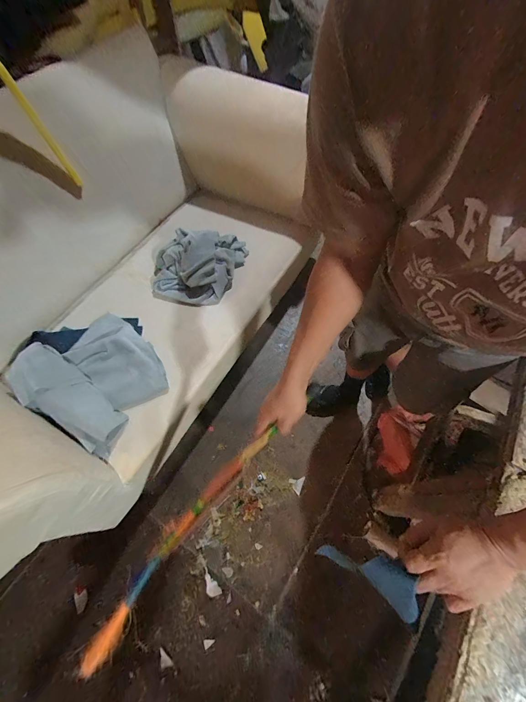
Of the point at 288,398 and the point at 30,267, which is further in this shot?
the point at 30,267

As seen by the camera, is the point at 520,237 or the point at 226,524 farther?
the point at 226,524

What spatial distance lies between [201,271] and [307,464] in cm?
83.3

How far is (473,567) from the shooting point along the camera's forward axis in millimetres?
339

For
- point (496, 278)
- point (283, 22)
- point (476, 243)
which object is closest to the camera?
point (476, 243)

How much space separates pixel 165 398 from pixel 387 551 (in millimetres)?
853

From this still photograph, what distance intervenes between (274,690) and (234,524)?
416 millimetres

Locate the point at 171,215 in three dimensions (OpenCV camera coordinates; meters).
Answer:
(-0.407, -0.607, 1.286)

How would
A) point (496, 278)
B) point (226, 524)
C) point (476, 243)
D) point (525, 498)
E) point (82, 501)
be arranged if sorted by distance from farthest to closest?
point (226, 524)
point (82, 501)
point (525, 498)
point (496, 278)
point (476, 243)

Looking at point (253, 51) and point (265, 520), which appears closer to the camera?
point (265, 520)

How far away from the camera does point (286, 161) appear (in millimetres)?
1505

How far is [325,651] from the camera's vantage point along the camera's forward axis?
0.849 metres

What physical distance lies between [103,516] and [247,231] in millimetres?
1155

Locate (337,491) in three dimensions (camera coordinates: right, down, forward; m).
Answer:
(0.272, 0.514, 1.055)

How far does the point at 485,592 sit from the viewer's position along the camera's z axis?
33.7 centimetres

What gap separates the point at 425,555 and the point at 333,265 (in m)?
0.391

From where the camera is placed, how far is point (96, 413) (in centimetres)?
87.5

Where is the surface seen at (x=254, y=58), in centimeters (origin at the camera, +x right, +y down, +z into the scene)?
(-6.0, -196.5, 193.7)

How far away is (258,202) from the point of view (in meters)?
1.502

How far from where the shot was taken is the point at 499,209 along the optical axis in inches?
7.97

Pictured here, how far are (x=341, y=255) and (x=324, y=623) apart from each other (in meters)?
1.091

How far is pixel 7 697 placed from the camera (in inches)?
32.50

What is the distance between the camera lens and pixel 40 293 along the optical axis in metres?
1.166
